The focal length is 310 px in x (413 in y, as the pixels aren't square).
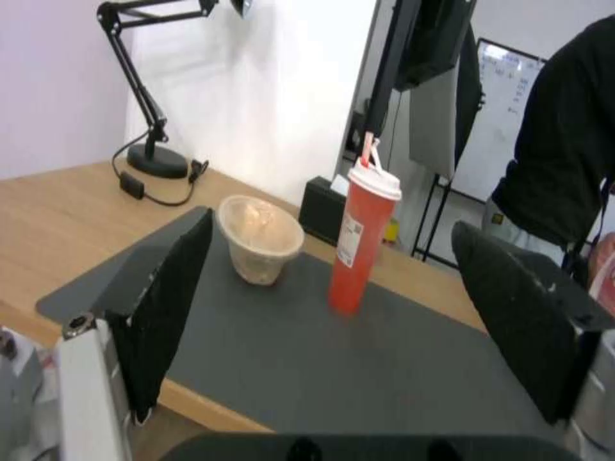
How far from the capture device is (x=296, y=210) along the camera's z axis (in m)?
0.911

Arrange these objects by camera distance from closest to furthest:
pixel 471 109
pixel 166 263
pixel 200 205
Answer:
1. pixel 166 263
2. pixel 200 205
3. pixel 471 109

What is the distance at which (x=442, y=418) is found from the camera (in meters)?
0.404

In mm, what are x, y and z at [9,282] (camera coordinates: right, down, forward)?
(-339, 45, 348)

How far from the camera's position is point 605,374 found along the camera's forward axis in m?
0.071

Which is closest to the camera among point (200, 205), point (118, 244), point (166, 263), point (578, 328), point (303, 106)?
point (578, 328)

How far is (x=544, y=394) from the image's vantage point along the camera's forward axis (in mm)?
86

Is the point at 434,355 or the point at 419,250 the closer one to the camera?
the point at 434,355

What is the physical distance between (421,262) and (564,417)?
2.821 ft

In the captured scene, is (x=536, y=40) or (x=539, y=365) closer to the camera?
(x=539, y=365)

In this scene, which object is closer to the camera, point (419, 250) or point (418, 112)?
point (418, 112)

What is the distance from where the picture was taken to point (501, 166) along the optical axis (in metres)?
2.711

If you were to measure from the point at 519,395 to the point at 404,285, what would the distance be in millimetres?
272

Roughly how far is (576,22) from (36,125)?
11.851 feet

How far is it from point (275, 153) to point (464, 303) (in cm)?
60.4

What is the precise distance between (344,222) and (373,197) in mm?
63

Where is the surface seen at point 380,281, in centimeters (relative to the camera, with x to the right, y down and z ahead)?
(17.0, 8.6, 70.0)

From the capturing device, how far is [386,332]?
1.738 ft

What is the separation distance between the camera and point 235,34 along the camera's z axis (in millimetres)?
902

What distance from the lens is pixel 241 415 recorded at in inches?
12.27

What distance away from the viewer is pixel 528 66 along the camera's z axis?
8.274 ft

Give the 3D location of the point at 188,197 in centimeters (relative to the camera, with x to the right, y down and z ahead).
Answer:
(-27.0, -5.7, 70.7)

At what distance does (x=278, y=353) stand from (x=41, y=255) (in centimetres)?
32.6
